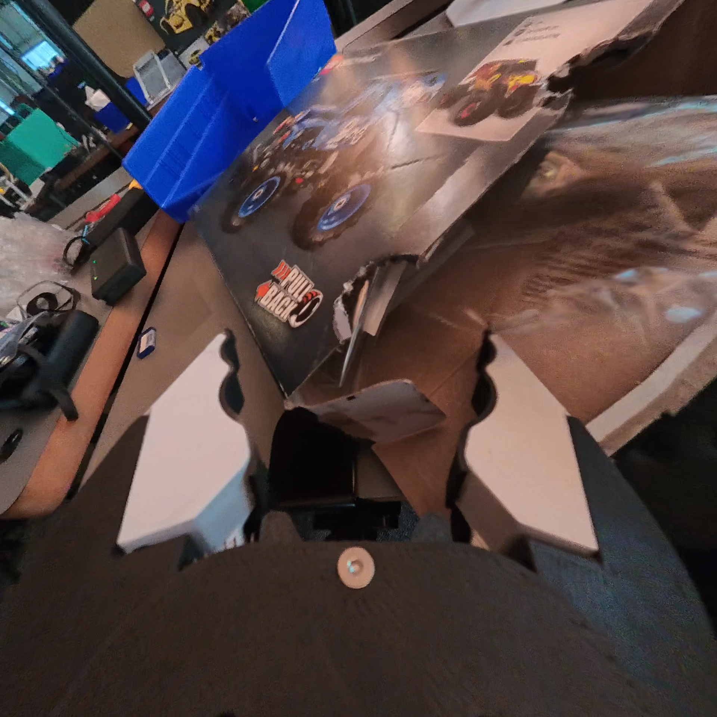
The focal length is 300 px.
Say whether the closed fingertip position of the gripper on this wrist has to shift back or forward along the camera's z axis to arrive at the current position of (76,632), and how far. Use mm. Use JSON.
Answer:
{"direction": "back", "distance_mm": 106}

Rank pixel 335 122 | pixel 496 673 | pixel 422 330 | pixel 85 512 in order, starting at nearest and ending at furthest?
pixel 496 673
pixel 85 512
pixel 422 330
pixel 335 122

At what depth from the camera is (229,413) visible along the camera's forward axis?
90 mm

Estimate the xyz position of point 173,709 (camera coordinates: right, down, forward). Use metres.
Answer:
(-0.022, 0.043, 0.036)

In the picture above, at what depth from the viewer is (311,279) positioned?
144mm

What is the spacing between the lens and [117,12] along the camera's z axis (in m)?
1.30

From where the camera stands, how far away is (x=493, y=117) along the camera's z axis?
128 mm

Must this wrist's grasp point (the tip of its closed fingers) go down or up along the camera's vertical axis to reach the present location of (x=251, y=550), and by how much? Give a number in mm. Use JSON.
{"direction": "down", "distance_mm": 48}

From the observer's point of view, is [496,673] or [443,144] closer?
[496,673]

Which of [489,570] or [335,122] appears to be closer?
[489,570]

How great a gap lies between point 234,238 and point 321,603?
0.695ft

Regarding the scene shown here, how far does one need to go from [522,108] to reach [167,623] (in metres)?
0.19

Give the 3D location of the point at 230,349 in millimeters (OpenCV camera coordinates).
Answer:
(-51, -4, 120)

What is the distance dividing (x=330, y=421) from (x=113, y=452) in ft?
0.27

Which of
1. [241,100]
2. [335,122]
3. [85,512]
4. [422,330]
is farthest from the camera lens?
[241,100]

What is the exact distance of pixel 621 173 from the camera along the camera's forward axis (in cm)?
14.0

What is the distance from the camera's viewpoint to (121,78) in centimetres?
159.3

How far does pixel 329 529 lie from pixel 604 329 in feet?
0.54

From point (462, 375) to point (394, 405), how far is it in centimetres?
4.0

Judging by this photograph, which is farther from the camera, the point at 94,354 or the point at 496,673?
the point at 94,354

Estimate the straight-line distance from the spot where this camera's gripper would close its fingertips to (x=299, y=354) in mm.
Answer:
36

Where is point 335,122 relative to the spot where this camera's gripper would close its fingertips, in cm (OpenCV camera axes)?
(-1.6, -14.3, 5.1)

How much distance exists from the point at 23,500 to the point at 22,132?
307.8 cm

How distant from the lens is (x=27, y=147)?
2.02m

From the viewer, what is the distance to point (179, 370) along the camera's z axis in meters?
0.29

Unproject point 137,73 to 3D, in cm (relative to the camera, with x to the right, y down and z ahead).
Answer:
(-111.0, -143.7, 151.4)

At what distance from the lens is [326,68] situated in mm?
264
